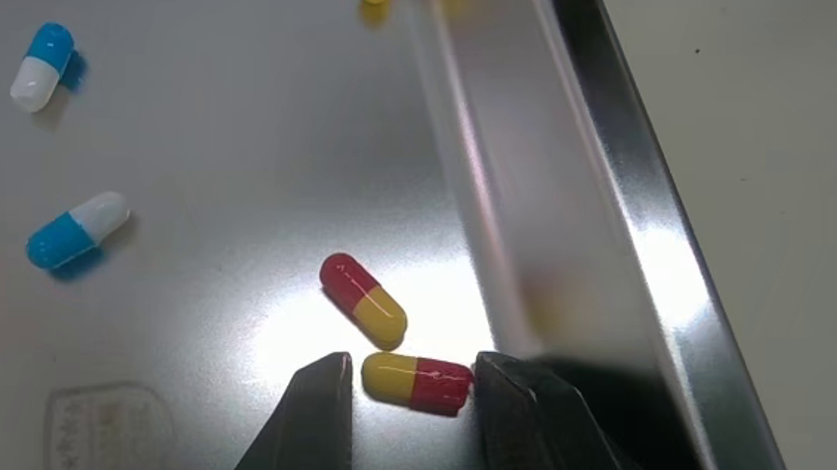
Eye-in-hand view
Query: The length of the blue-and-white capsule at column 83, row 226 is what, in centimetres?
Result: It's 2.1 cm long.
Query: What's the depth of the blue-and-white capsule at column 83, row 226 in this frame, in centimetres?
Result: Somewhere near 11.1 cm.
